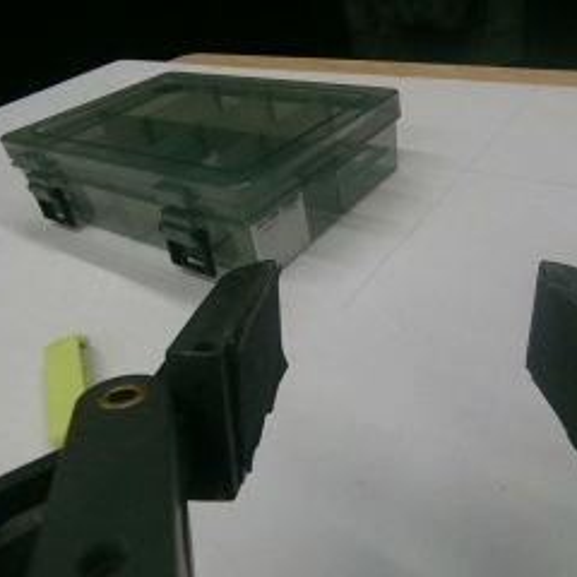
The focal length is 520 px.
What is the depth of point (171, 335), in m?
0.223
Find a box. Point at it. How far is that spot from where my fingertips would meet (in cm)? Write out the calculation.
Where the fingertips would meet: pixel (405, 318), depth ≈ 11.2 cm
Box: pixel (138, 174), depth ≈ 24.1 cm
Forward = object depth - fingertip depth = 24.1 - 11.2 = 12.9 cm
Right of the fingertips ≈ -11.3 cm
Down from the fingertips ≈ -5.9 cm
Straight-line distance = sqrt(forward^2 + right^2 + down^2) = sqrt(12.9^2 + (-11.3)^2 + (-5.9)^2) = 18.1 cm
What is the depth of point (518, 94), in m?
0.397
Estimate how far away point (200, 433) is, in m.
0.073
